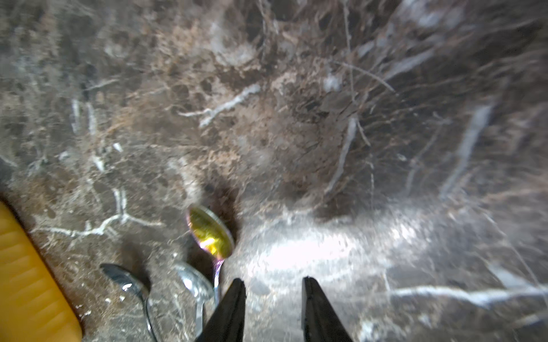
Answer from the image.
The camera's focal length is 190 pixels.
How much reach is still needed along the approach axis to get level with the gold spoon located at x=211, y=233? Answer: about 3.8 cm
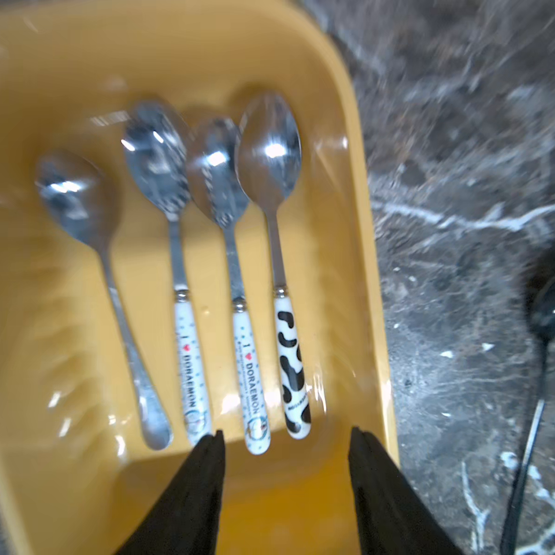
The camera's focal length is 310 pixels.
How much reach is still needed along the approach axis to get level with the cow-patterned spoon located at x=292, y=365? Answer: about 7.8 cm
